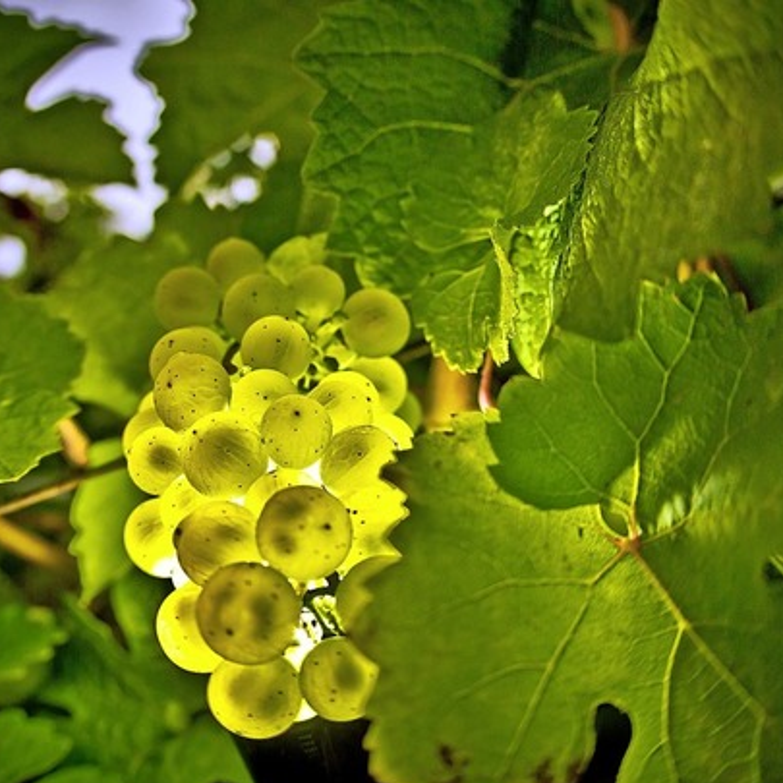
Can you tell me which is farther away, the bunch of grapes at (271, 476) or the surface at (737, 37)?
bunch of grapes at (271, 476)
If I drew a straight line from the grape leaf at (629, 656) to the green grape at (248, 611), how long would it be (cm)?
6.1
Depth estimate for the grape leaf at (629, 656), please. (in cm)
22.8
Is distance camera to the green grape at (248, 611) smaller than 31cm?
yep
Estimate the true distance between the bunch of grapes at (271, 476) and the surface at (447, 644). (in cm)
4.3
Can you tell how far the surface at (447, 644) is from the camera (cm)?
21.5
Distance of the surface at (737, 37) relative to the surface at (598, 592) (cm)?
8.6
